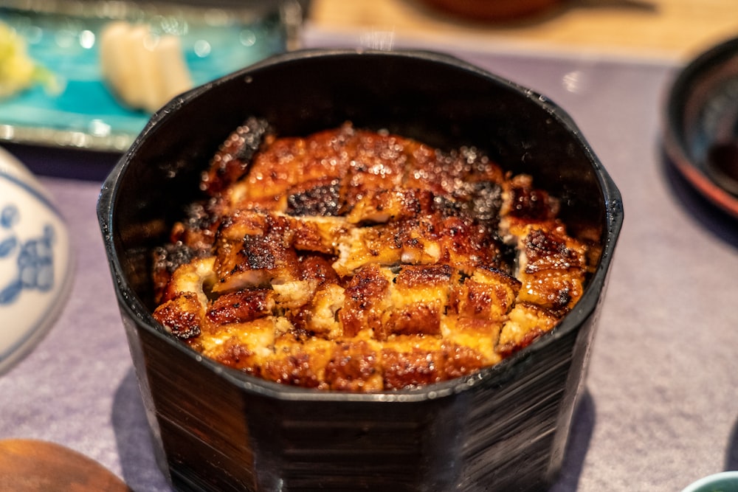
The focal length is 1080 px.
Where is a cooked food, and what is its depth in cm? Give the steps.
Location: (364, 262)
Endpoints: (157, 258), (592, 262)
Apparent size = sqrt((592 - 157)**2 + (262 - 258)**2) = 435 px
Physical size ~ 13.6 cm
Distance from the camera = focal length * physical size / apparent size = 1080 * 13.6 / 435 = 33.8 cm
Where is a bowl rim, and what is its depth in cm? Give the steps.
Location: (385, 395)
Endpoints: (105, 240), (614, 243)
Apparent size = sqrt((614 - 105)**2 + (243 - 240)**2) = 509 px
Physical size ~ 14.1 cm
Distance from the camera = focal length * physical size / apparent size = 1080 * 14.1 / 509 = 29.9 cm
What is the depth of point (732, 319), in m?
0.412
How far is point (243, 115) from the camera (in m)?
0.383
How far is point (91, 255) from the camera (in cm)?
42.9
